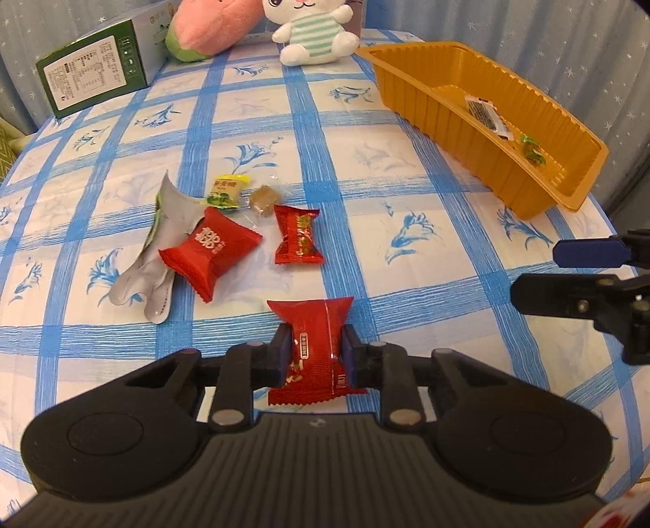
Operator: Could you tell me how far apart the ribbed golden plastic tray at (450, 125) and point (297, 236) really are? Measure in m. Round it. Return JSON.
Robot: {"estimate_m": 0.18}
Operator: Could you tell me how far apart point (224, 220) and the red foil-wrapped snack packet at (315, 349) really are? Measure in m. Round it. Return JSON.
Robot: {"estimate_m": 0.12}
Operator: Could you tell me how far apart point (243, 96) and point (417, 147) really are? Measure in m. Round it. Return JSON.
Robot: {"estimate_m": 0.22}
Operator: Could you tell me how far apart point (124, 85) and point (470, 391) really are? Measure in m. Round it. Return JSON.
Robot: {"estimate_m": 0.55}
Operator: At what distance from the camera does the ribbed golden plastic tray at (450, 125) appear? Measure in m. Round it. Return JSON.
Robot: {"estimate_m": 0.24}
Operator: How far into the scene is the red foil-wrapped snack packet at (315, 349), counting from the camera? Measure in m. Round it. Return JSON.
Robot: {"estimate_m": 0.14}
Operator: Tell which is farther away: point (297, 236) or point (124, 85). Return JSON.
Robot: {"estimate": "point (124, 85)"}
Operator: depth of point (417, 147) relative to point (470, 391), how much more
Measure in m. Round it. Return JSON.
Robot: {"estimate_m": 0.22}
